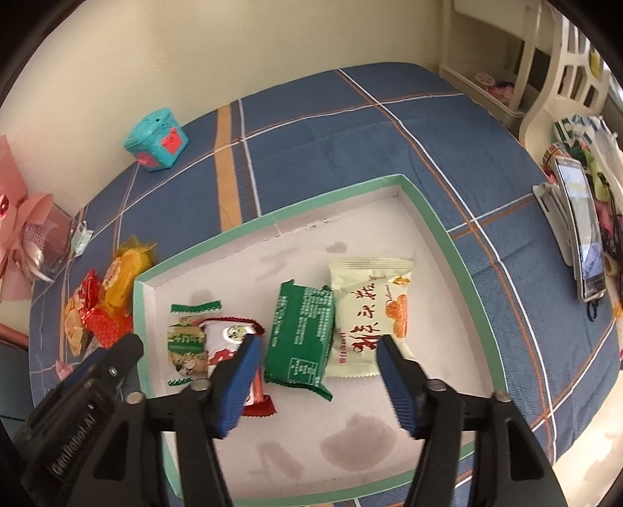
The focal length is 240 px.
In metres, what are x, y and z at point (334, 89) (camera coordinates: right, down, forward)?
(0.031, -0.305, 0.306)

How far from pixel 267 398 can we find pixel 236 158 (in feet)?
0.906

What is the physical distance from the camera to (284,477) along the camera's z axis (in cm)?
14.4

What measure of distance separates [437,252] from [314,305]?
0.362 feet

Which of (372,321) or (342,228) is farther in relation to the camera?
(342,228)

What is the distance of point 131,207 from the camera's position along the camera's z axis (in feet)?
0.954

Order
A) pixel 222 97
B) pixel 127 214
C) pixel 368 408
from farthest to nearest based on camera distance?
pixel 222 97, pixel 127 214, pixel 368 408

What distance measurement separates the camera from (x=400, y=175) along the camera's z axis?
7.40 inches

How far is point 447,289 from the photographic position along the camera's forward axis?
0.175 metres

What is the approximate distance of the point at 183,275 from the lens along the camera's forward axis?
0.731 ft

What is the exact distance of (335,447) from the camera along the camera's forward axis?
0.490ft

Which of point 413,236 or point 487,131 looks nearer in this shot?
point 413,236

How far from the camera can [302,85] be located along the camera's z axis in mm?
327

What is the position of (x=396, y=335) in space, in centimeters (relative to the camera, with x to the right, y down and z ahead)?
(5.5, 4.1, 15.2)

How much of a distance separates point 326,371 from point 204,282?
143mm

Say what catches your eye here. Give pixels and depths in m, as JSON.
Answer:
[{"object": "tray", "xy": [445, 240], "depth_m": 0.166}, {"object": "teal box", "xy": [156, 135], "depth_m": 0.253}, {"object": "cream packet", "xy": [370, 308], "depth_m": 0.164}, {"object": "dark green packet", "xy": [302, 335], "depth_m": 0.158}]

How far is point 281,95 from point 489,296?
0.417m

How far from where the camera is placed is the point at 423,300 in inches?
6.97
